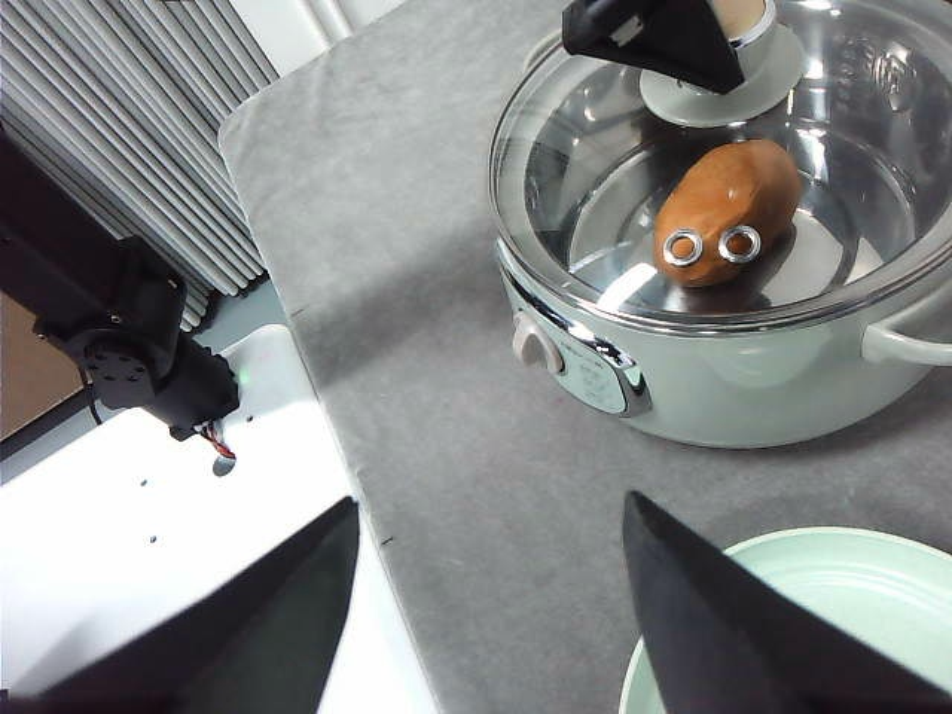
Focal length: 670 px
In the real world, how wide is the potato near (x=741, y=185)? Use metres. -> 0.06 m
